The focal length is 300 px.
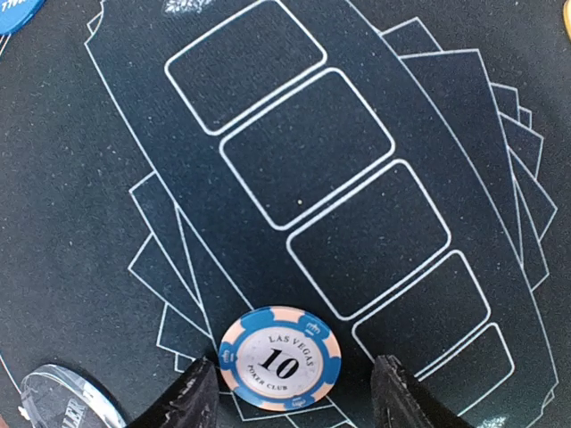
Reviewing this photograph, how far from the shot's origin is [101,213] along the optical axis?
9.1 cm

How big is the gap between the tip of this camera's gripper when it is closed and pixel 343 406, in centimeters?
2.3

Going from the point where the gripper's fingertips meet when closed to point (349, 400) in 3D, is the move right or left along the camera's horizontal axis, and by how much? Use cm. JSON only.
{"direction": "right", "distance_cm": 2.0}

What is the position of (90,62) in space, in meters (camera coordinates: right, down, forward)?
(-0.076, -0.056, 0.089)

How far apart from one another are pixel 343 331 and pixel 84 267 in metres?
0.094

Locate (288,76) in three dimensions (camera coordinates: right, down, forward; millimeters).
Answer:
(0, -42, 88)

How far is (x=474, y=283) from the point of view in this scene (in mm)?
90

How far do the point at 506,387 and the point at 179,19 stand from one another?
0.195 m

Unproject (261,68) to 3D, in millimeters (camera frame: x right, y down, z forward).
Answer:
(-9, -45, 88)

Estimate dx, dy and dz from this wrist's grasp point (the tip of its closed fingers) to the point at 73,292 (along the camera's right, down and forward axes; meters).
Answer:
(-0.084, -0.024, 0.001)

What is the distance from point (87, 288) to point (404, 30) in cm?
14.6

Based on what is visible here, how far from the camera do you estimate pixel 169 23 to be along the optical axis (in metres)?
0.088

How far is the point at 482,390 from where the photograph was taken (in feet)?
0.301

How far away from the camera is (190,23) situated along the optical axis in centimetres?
8.8

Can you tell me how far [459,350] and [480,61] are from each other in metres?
0.107

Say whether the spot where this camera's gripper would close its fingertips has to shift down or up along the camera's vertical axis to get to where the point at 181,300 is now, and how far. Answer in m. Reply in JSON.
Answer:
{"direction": "up", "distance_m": 0.026}

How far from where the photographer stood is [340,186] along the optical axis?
0.089 meters

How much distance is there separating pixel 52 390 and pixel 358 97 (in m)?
0.172

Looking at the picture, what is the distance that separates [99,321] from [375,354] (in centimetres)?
10.0

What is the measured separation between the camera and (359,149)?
8.9 centimetres

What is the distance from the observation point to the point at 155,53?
0.088 meters

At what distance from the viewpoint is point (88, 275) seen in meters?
0.092
